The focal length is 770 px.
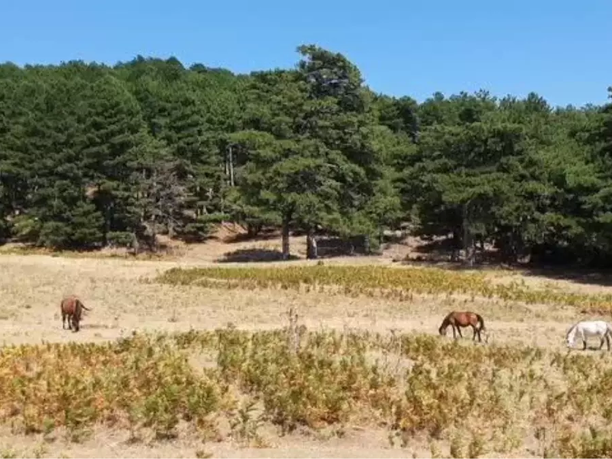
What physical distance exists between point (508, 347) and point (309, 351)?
5.22 m

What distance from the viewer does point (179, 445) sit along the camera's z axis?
37.0ft

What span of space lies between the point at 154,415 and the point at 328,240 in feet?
166

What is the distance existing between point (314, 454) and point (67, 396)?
4.14 m

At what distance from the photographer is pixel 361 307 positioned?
27673mm

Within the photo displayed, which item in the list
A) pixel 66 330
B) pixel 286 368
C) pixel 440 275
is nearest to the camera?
pixel 286 368

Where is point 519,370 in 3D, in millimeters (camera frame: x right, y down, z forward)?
(4588, 3031, 16407)

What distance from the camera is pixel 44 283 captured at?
33.9 metres

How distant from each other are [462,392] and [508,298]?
17071mm

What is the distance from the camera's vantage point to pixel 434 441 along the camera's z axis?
11551mm

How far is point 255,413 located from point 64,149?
49.2 meters

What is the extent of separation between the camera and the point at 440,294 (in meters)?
31.3

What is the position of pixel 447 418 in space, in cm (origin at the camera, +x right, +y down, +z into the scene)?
(220, 295, 1195)

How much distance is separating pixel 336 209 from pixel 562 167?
14.0 m

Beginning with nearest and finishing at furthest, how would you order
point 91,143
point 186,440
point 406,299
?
point 186,440
point 406,299
point 91,143

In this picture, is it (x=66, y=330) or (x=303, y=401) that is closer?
(x=303, y=401)

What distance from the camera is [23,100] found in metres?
74.6

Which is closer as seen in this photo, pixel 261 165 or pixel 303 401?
pixel 303 401

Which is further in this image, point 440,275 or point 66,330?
point 440,275

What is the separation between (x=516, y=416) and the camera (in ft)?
41.9

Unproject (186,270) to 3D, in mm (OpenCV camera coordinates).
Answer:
(-5966, 2077, 38895)

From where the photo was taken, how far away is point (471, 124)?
46.1 metres

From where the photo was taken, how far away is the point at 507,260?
51.2 m
